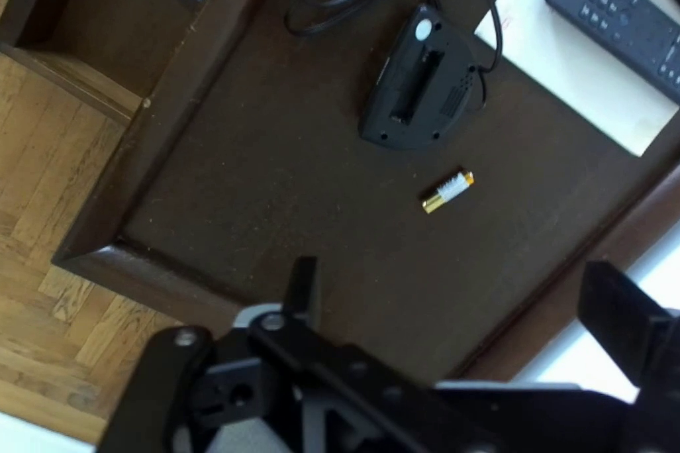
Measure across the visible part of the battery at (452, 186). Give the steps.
Physical span: about 5.0 cm
Opposite edges: (423, 207), (472, 174)
Apparent span = sqrt((472 - 423)^2 + (207 - 174)^2) = 59 px
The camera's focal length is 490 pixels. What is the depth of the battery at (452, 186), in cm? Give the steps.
Depth = focal length * physical span / apparent span = 490 * 5.0 / 59 = 41.5 cm
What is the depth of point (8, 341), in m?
1.276
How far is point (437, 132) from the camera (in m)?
0.363
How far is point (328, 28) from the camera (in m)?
0.358
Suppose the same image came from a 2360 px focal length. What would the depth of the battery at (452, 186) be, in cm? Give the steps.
Depth = focal length * physical span / apparent span = 2360 * 5.0 / 59 = 200.0 cm
